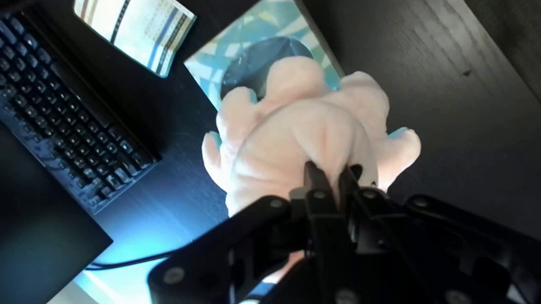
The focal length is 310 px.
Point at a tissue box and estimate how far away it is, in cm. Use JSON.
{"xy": [273, 34], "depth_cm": 26.3}
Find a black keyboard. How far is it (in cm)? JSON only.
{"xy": [55, 115], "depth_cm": 44.2}
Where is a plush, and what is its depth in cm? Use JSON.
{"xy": [316, 123], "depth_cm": 16.3}
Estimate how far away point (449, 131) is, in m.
0.383
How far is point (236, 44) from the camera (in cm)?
27.0
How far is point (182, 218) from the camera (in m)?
0.517
